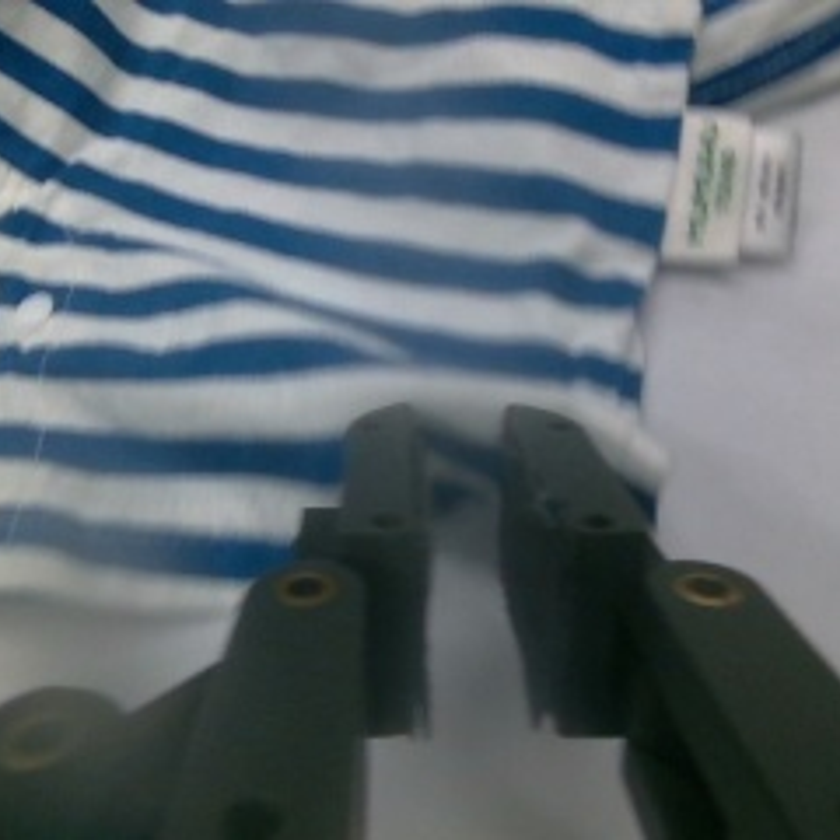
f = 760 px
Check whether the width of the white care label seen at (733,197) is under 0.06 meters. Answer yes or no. yes
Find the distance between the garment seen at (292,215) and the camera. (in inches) 7.1
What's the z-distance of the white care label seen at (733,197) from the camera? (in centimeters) 16.0
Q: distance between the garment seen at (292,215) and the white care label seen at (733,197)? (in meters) 0.097
